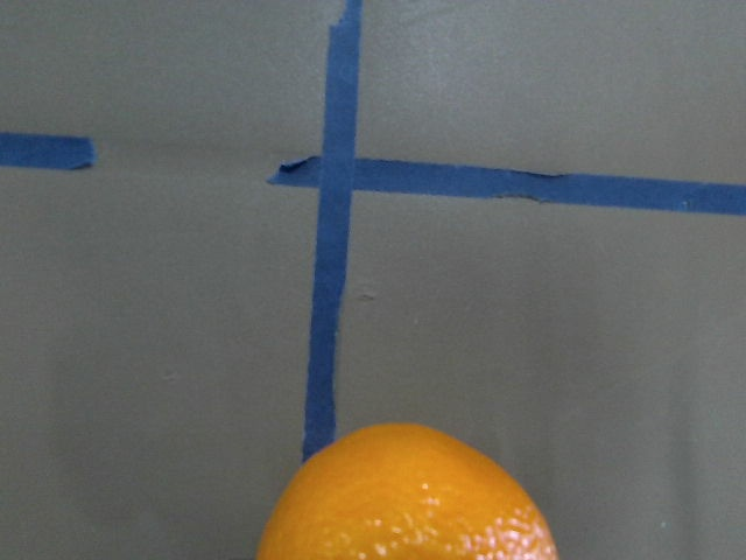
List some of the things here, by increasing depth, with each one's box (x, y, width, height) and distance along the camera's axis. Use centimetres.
1. blue tape strip: [0, 133, 96, 36]; 15.6 cm
2. blue tape strip: [303, 0, 60, 461]; 16.3 cm
3. blue tape strip: [269, 158, 477, 57]; 16.4 cm

